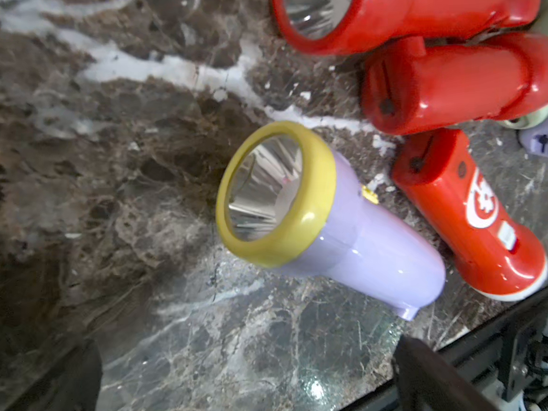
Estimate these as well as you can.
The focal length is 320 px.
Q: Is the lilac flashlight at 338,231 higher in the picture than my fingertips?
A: Yes.
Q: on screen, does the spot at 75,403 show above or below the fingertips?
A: Below.
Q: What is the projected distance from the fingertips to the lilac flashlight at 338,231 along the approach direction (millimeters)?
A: About 16mm.
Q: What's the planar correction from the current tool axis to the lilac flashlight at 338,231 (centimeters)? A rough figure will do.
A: 3cm to the right, 3cm up.
